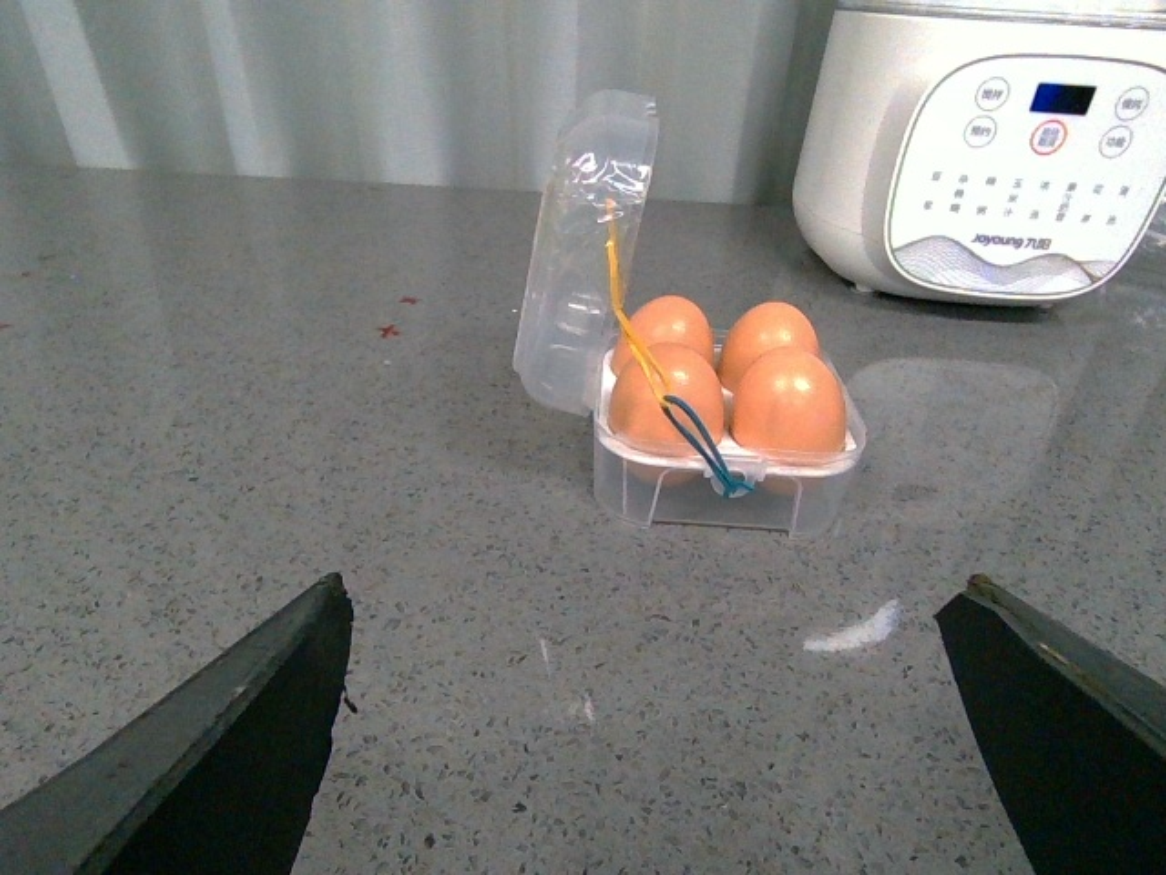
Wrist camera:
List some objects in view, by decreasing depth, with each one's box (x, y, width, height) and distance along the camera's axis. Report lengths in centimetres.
1. white rice cooker: [794, 0, 372, 304], 40.6 cm
2. brown egg: [718, 301, 102, 91], 29.4 cm
3. brown egg: [610, 295, 104, 81], 29.1 cm
4. clear plastic egg carton: [594, 352, 271, 186], 26.0 cm
5. brown egg: [609, 343, 116, 115], 25.8 cm
6. brown egg: [731, 346, 116, 117], 25.1 cm

